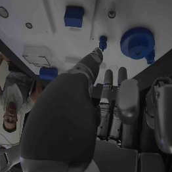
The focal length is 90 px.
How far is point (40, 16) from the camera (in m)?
0.100
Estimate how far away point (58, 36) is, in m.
0.148
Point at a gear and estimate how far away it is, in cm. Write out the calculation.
Position in the image: (136, 43)
Edge pixels: (137, 27), (137, 59)
Span in the image = 59 − 27 = 32 px
Actual span ≈ 4.6 cm
Distance from the camera = focal length × actual span / span in the image = 90 × 4.6 / 32 = 12.9 cm
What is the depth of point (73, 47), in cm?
17.4
